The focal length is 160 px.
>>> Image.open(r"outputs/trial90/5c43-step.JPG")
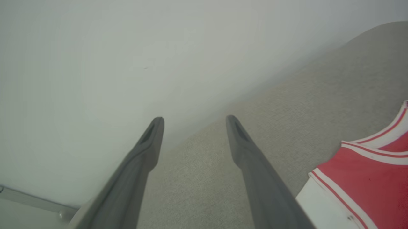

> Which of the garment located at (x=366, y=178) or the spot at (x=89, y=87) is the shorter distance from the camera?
Should be the garment located at (x=366, y=178).
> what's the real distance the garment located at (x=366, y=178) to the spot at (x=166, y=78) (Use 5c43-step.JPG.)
0.443 m
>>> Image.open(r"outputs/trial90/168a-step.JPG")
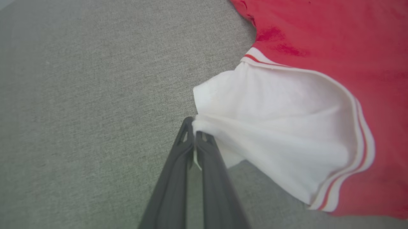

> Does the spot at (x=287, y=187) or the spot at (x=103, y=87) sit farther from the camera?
The spot at (x=103, y=87) is the more distant one.
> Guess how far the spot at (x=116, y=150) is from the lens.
Roughly 0.126 m from the viewpoint.
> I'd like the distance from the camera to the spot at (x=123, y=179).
Maybe 0.119 m.
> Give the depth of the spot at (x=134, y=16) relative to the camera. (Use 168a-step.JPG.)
The spot at (x=134, y=16) sits about 0.180 m away.
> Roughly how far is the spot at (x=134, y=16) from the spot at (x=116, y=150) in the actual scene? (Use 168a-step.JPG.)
~0.153 m
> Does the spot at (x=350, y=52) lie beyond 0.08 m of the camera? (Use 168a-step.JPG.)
yes
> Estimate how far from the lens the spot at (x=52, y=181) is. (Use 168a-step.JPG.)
Approximately 0.122 m.
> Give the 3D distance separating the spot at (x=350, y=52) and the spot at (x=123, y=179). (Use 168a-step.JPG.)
roughly 0.224 m
